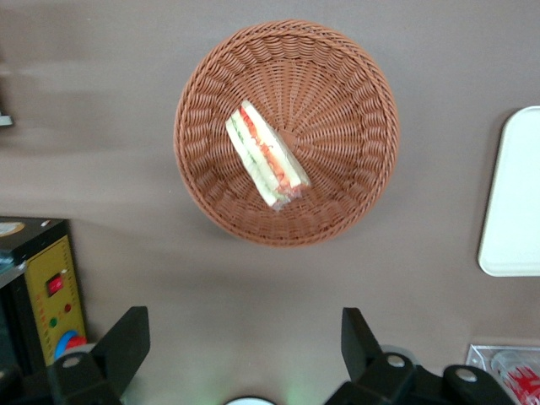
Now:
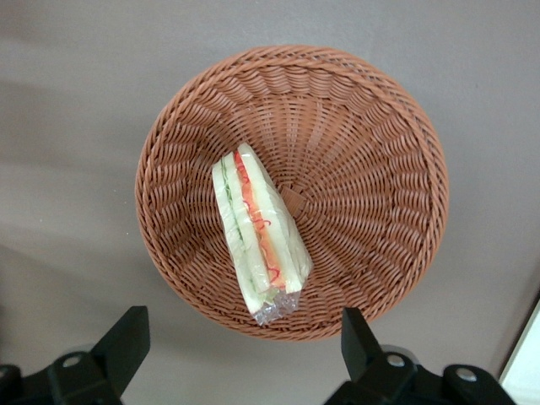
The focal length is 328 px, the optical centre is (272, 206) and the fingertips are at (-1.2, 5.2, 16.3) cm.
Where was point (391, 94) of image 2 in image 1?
[339, 42]
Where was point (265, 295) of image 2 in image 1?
[277, 192]
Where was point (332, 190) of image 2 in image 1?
[314, 124]
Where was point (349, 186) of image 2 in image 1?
[327, 119]
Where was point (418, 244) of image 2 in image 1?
[383, 152]
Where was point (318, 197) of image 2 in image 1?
[305, 131]
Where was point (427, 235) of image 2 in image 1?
[387, 142]
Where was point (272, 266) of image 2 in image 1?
[278, 173]
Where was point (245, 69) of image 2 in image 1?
[237, 45]
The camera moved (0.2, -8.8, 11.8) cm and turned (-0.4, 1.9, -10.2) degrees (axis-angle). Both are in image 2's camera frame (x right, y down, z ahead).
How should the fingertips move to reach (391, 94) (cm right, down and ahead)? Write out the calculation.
Match in image 1: (339, 42)
Lens distortion: small
Without the rotation = (339, 42) rotated by (0.4, -1.9, 10.2) degrees = (356, 54)
Shift in y = 54 - 94 = -40 px
Pixels from centre = 54 - 206 = -152 px
Depth = (focal length * move down - pixels from centre * move ahead) / shift = (328 * (-8.8) - (-152) * 11.8) / (-40) = (-2886.4 - (-1793.6)) / (-40) = -1092.8 / (-40) = 27.3 cm
Right of the camera = (x - centre x) * depth / focal length = (391 - 272) * 27.3 / 328 = 9.9 cm
Down from the camera = (y - centre y) * depth / focal length = (94 - 206) * 27.3 / 328 = -9.3 cm
From the fingertips = (right, down, depth) - fingertips = (9.9, -9.3, 27.3) - (-1.2, 5.2, 16.3) = (11.1, -14.5, 11.0) cm
Between the fingers? no
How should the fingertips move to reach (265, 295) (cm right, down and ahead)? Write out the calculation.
Match in image 1: (277, 192)
Lens distortion: small
Without the rotation = (277, 192) rotated by (0.4, -1.9, 10.2) degrees = (269, 190)
Shift in y = 190 - 295 = -105 px
Pixels from centre = 190 - 206 = -16 px
Depth = (focal length * move down - pixels from centre * move ahead) / shift = (328 * (-8.8) - (-16) * 11.8) / (-105) = (-2886.4 - (-188.8)) / (-105) = -2697.6 / (-105) = 25.7 cm
Right of the camera = (x - centre x) * depth / focal length = (265 - 272) * 25.7 / 328 = -0.5 cm
Down from the camera = (y - centre y) * depth / focal length = (295 - 206) * 25.7 / 328 = 7.0 cm
From the fingertips = (right, down, depth) - fingertips = (-0.5, 7.0, 25.7) - (-1.2, 5.2, 16.3) = (0.7, 1.8, 9.4) cm
Between the fingers? no
